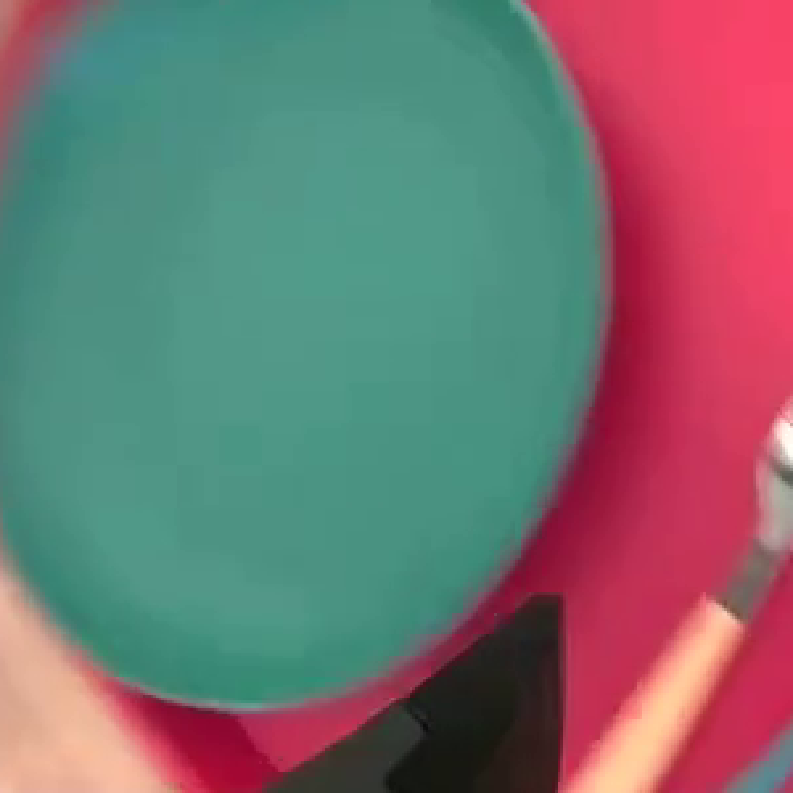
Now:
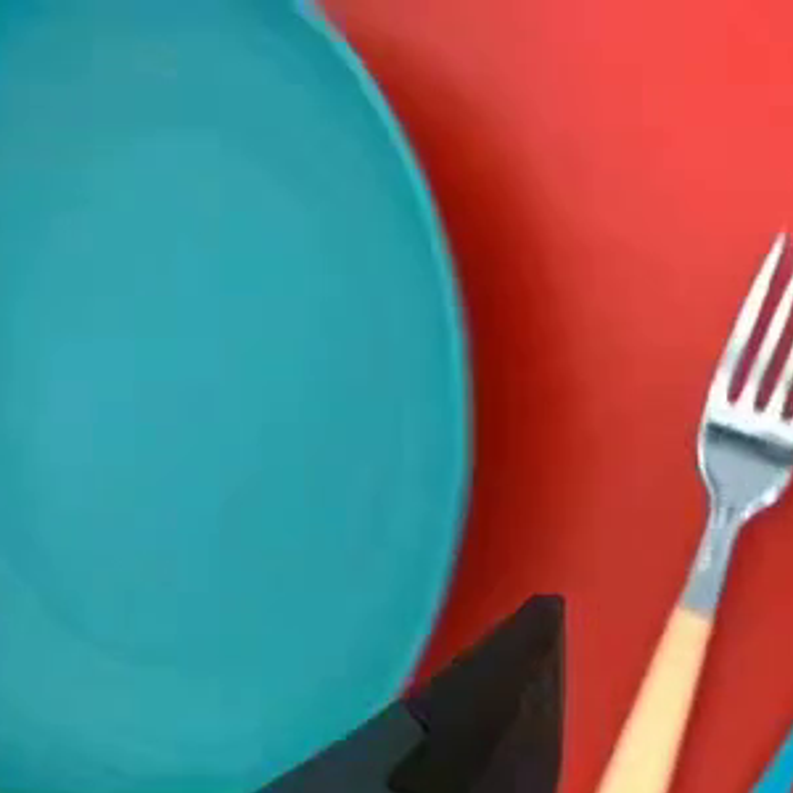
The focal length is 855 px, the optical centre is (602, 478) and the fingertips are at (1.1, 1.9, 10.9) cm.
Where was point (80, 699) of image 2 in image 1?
[171, 576]
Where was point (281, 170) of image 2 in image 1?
[465, 154]
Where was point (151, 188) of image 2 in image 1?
[348, 140]
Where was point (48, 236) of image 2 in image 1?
[248, 158]
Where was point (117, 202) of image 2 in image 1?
[315, 143]
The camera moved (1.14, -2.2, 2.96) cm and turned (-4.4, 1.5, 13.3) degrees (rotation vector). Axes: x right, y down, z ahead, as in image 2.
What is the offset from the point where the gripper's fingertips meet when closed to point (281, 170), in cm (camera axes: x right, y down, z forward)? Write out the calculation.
Same point in image 1: (465, 154)
Lens distortion: small
Corrected for the turn = (465, 154) rotated by (4.4, -1.5, -13.3) degrees = (356, 120)
Shift in x = 356 - 281 = 75 px
Pixels from centre = 356 - 602 = -246 px
Depth = (focal length * move right - pixels from centre * move ahead) / shift = (855 * 1.14 - (-246) * 2.96) / 75 = (974.7 - (-728.16)) / 75 = 1702.86 / 75 = 22.7 cm
Right of the camera = (x - centre x) * depth / focal length = (281 - 602) * 22.7 / 855 = -8.5 cm
Down from the camera = (y - centre y) * depth / focal length = (170 - 478) * 22.7 / 855 = -8.2 cm
From the fingertips = (right, down, depth) - fingertips = (-8.5, -8.2, 22.7) - (1.1, 1.9, 10.9) = (-9.6, -10.1, 11.8) cm
Between the fingers? no
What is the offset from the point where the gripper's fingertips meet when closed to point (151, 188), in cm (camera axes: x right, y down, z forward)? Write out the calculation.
Same point in image 1: (348, 140)
Lens distortion: small
Corrected for the turn = (348, 140) rotated by (4.4, -1.5, -13.3) degrees = (233, 133)
Shift in x = 233 - 151 = 82 px
Pixels from centre = 233 - 602 = -369 px
Depth = (focal length * move right - pixels from centre * move ahead) / shift = (855 * 1.14 - (-369) * 2.96) / 82 = (974.7 - (-1092.24)) / 82 = 2066.94 / 82 = 25.2 cm
Right of the camera: about -13.5 cm
Down from the camera: about -8.6 cm
From the fingertips = (right, down, depth) - fingertips = (-13.5, -8.6, 25.2) - (1.1, 1.9, 10.9) = (-14.6, -10.5, 14.3) cm
Between the fingers? no
